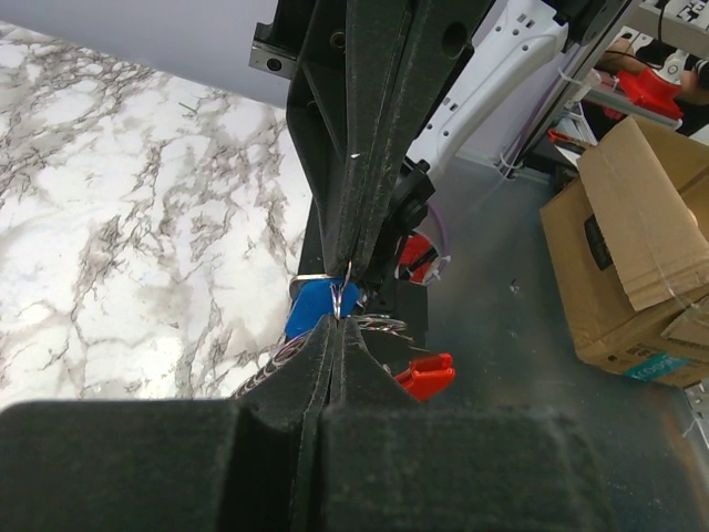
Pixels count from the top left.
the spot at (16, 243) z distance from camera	422 millimetres
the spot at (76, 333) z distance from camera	390 millimetres
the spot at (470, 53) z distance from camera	158 millimetres
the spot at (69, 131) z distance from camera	527 millimetres
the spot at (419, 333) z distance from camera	505 millimetres
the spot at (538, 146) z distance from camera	808 millimetres
